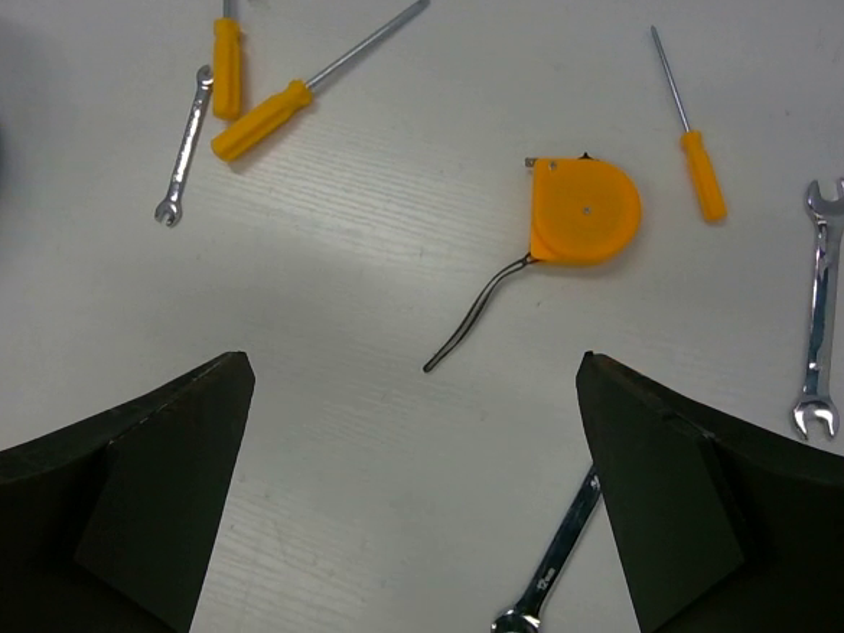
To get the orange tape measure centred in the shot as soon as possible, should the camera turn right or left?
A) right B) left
A
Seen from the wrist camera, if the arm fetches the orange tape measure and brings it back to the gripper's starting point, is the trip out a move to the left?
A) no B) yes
A
